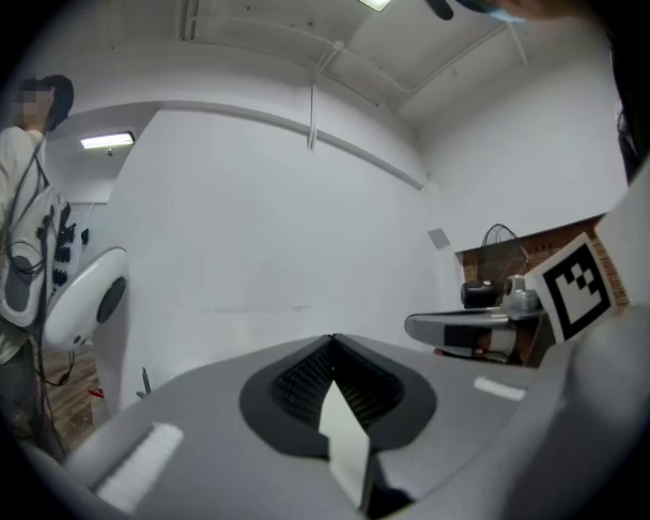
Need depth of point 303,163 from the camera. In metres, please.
About 0.864 m.
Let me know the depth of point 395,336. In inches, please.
About 37.3 in.
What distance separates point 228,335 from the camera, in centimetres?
About 54.6 cm.
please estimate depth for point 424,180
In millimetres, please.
About 1503 mm.
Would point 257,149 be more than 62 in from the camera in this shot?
No.
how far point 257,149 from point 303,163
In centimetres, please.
About 27.3 cm.
